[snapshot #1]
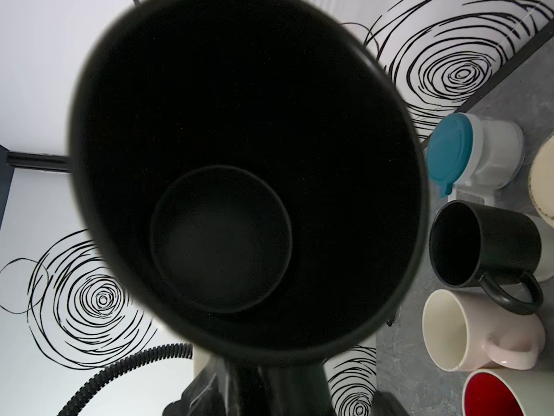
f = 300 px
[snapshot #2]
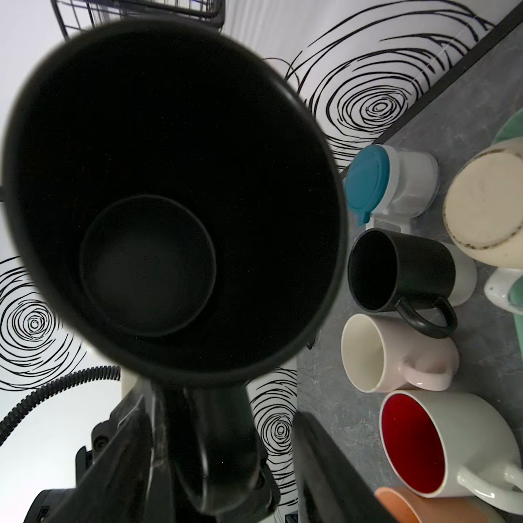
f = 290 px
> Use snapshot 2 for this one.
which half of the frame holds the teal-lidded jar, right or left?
Right
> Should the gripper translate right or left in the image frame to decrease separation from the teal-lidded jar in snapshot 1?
Right
